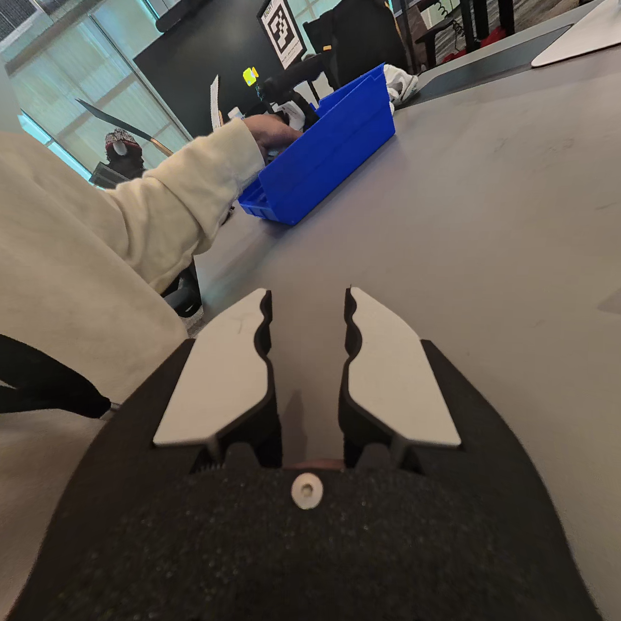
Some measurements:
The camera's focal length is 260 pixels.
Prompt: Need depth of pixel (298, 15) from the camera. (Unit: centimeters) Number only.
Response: 424.3

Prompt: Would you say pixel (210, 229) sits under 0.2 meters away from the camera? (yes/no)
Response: No

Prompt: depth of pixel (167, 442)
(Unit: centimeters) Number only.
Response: 6.1

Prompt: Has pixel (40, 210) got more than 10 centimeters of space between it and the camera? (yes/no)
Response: Yes

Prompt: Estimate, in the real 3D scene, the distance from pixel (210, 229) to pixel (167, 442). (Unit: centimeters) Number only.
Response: 41.8

